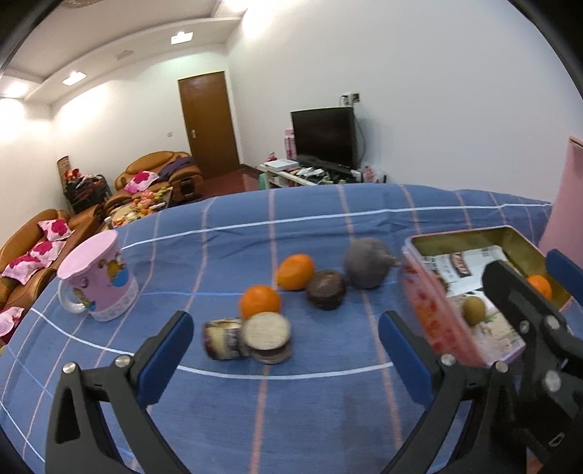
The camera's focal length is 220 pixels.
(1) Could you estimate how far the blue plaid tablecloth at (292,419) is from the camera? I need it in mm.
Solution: about 117 millimetres
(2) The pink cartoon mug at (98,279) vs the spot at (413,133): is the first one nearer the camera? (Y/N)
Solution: Y
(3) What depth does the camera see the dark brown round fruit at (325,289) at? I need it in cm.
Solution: about 19.3 centimetres
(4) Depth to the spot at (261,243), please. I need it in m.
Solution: about 0.261 metres
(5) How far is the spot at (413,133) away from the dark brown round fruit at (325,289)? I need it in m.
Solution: about 1.290 metres
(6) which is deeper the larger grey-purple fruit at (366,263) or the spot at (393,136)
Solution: the spot at (393,136)
